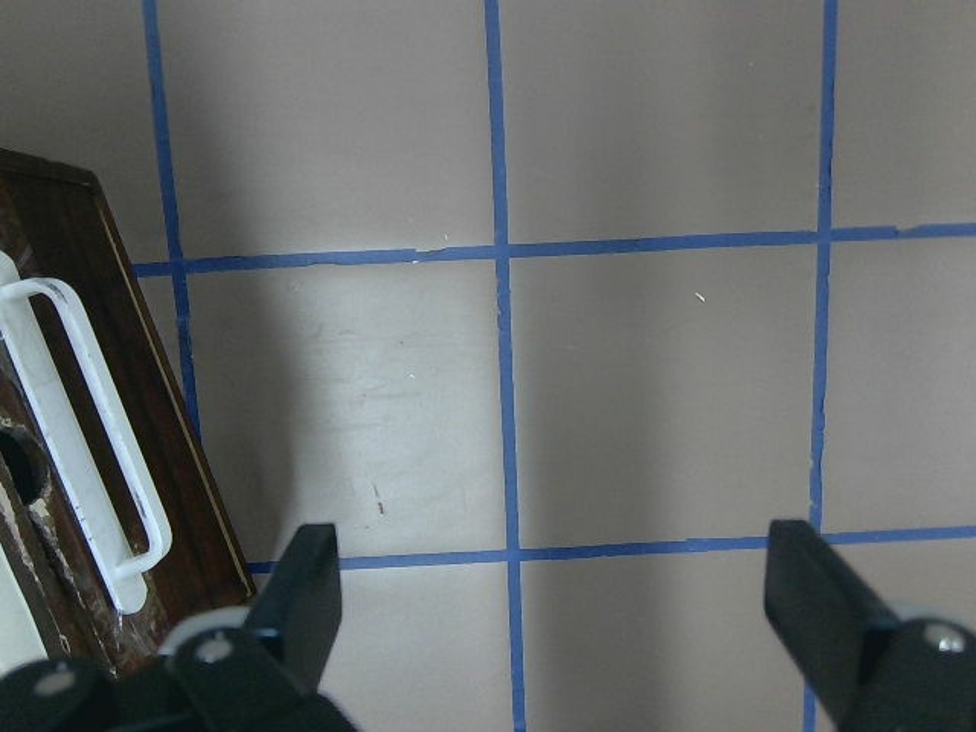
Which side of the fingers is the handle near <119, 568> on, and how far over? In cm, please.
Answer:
left by 21.5 centimeters
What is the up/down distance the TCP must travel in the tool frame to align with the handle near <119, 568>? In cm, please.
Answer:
down by 11.0 centimeters
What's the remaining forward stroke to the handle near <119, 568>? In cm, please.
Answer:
about 18.9 centimeters
